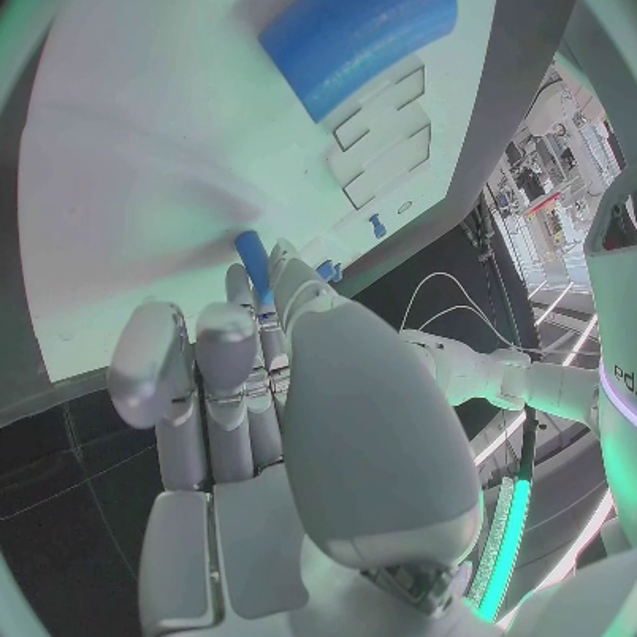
Compute the depth difference, pixel [423, 320] minus pixel [233, 195]. (in centimeters) 56.4
Depth of pixel [425, 286] from the viewer? (in centimeters) 67.6
Could you estimate how far pixel [493, 468] is from the camera? (in centimeters) 202.1
What is the depth value of pixel [352, 183]? (in centimeters) 12.7
How far is pixel [498, 328] from me, looking through this camera? (in centimeters) 56.5
